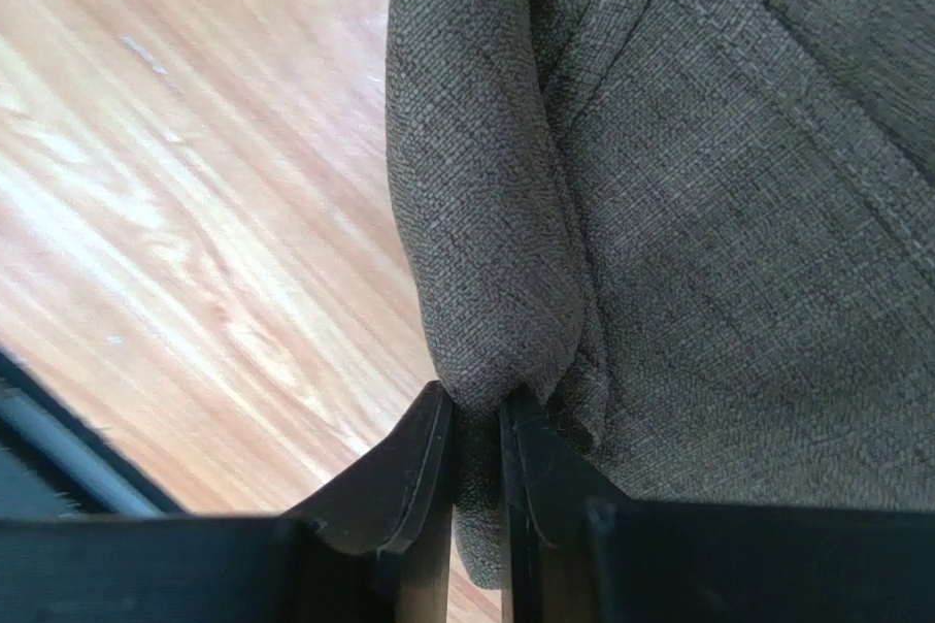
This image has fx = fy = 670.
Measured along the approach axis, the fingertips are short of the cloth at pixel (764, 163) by 0.022 m.
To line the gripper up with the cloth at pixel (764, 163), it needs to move 0.056 m right.
